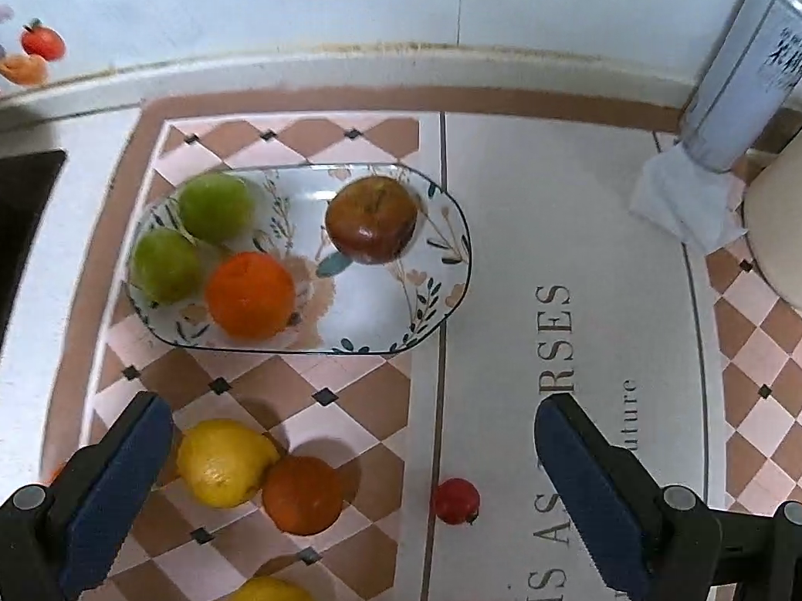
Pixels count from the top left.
With image x growing to the right, if the target is the brownish fruit at pixel (370, 219) and the gripper is at the green fruit at pixel (215, 202), is the error (target x minus gripper x) positive or negative?
A: positive B: negative
A

If something struck the green fruit at pixel (215, 202) on its right as seen in the photo, would the green fruit at pixel (215, 202) move toward the edge or the middle of the frame?
A: the edge B: the middle
A

